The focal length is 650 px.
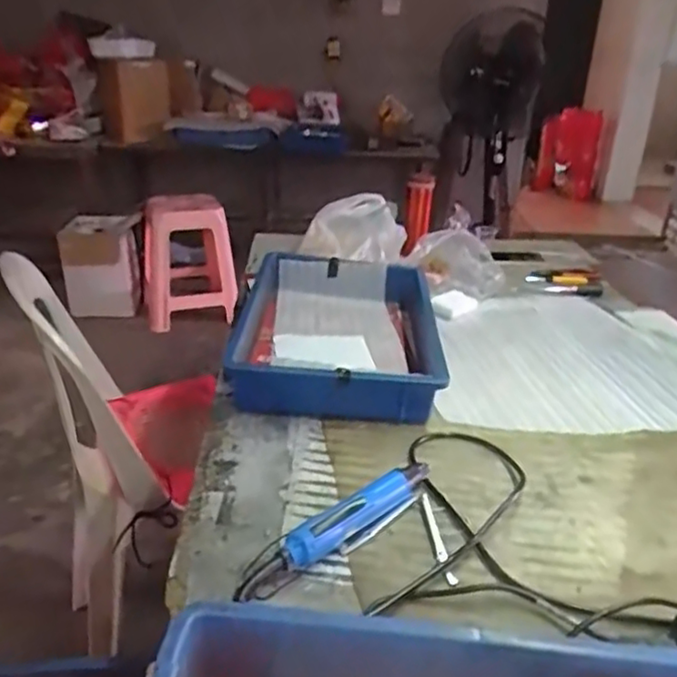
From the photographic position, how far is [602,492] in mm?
742

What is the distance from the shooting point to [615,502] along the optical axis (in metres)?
0.726

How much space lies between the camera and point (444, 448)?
808mm

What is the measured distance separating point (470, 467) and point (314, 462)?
7.39 inches

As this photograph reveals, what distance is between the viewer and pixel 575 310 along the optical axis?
1.204 meters

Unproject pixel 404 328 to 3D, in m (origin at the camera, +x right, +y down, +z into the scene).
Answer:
(0.116, -0.018, 1.137)

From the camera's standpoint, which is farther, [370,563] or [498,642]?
[370,563]

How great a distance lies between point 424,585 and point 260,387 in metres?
0.338

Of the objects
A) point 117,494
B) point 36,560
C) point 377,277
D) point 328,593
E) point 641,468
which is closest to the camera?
point 328,593

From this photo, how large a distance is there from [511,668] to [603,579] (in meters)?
0.202

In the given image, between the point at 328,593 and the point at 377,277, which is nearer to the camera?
the point at 328,593

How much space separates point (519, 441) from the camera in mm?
838

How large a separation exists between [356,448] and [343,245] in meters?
0.679

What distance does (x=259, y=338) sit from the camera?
3.358ft

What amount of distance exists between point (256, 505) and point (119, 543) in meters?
0.488

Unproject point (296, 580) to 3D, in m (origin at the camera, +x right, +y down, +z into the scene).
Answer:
(-0.039, 0.225, 0.600)

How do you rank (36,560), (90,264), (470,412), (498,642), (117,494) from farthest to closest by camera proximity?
(90,264) > (36,560) > (117,494) > (470,412) > (498,642)

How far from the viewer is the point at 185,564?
60.9 centimetres

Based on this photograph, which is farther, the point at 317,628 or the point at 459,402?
the point at 459,402

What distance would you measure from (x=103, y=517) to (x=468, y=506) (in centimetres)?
67.5

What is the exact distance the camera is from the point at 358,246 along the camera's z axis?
1.398 metres

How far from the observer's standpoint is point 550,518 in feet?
2.295

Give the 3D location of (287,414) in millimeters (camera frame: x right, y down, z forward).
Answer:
(-69, 101, 861)
